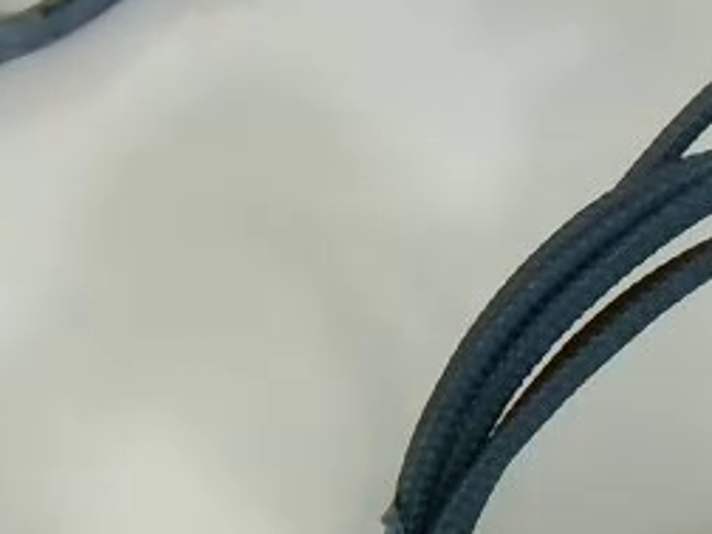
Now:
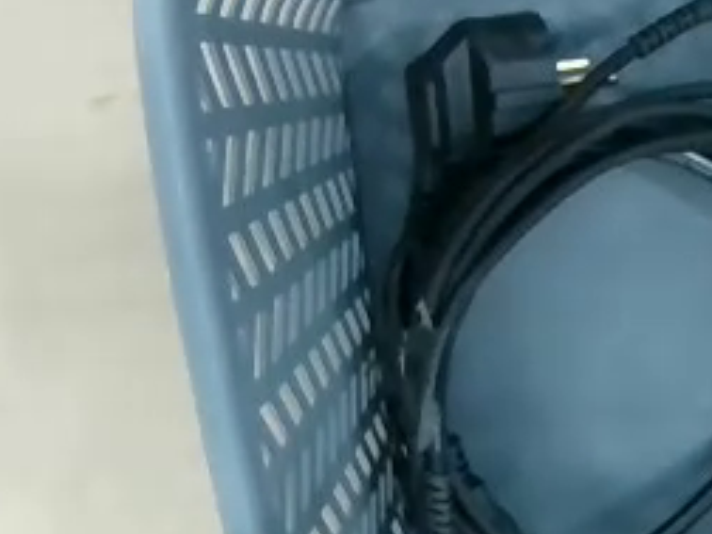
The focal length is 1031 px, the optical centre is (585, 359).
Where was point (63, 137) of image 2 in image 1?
out of view
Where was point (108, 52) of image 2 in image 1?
out of view
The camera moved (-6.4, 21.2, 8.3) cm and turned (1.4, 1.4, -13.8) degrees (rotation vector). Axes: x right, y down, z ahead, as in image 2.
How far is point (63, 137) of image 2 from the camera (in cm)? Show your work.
Match in image 1: out of view, so can't triangulate
Depth ≈ 28.7 cm
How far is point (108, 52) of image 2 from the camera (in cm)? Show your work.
Match in image 1: out of view, so can't triangulate
Depth ≈ 28.0 cm
